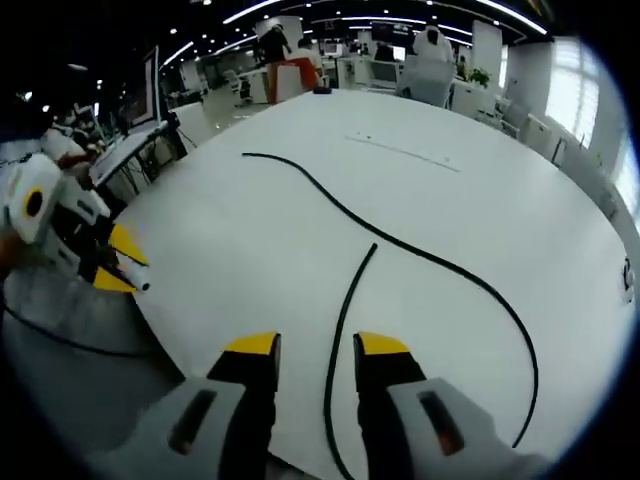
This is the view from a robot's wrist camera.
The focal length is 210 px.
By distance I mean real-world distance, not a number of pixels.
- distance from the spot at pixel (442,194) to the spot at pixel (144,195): 750 mm.
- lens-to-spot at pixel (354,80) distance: 3816 mm.
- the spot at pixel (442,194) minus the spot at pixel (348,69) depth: -3262 mm.
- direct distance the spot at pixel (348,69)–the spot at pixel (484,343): 5333 mm.
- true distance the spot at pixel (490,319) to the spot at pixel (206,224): 457 mm.
